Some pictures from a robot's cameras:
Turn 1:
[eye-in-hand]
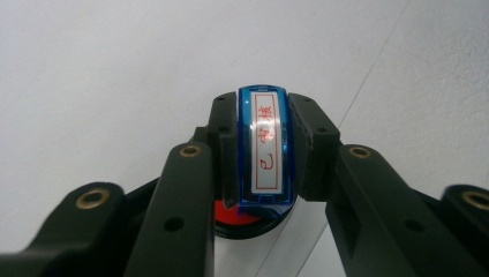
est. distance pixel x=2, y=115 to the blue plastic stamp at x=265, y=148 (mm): 182
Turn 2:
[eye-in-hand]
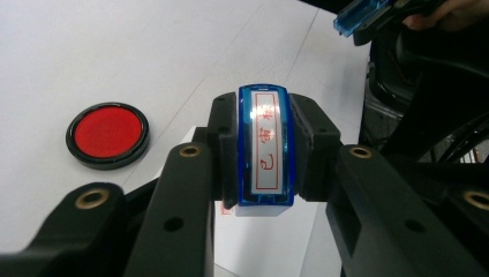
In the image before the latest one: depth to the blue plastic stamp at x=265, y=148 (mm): 90
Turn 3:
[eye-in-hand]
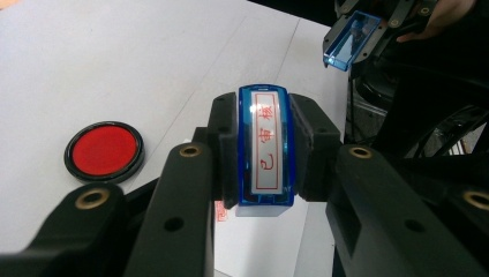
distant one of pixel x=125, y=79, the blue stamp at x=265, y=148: pixel x=125, y=79
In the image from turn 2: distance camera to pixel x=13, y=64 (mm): 262
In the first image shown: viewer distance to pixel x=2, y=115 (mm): 163
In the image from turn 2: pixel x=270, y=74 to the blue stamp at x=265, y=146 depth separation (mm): 246
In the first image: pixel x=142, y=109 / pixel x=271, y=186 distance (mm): 115
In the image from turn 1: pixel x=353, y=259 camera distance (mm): 69
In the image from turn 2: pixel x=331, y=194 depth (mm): 83
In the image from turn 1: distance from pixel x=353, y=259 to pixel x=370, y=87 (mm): 141
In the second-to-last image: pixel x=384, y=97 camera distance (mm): 772
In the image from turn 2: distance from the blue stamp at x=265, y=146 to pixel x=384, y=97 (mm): 817
